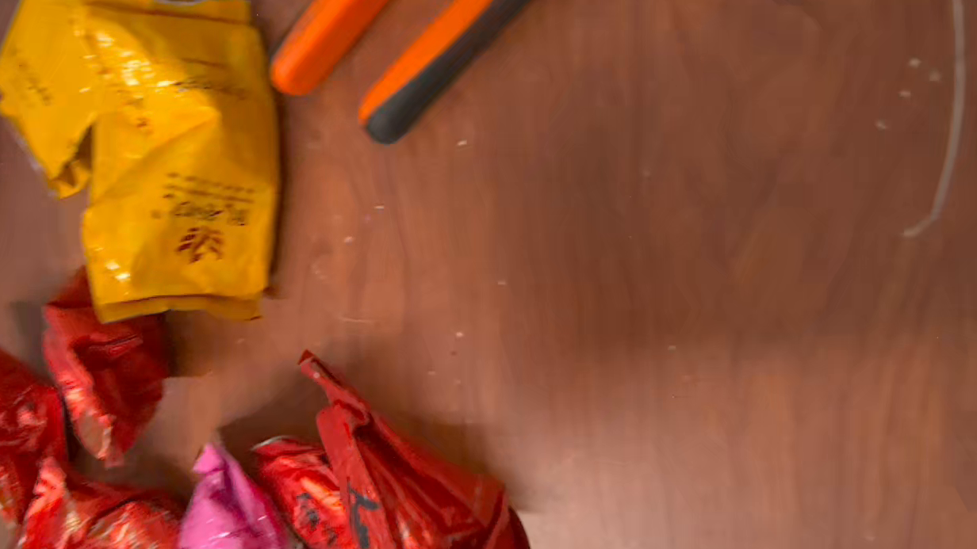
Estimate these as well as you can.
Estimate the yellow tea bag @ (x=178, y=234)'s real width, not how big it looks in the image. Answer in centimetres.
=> About 6.3 cm, judging by the image.
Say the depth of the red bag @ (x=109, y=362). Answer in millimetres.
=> Maybe 192 mm.
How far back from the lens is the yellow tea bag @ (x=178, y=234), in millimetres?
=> That's 175 mm.
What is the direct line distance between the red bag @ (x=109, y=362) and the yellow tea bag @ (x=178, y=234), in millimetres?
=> Roughly 55 mm.
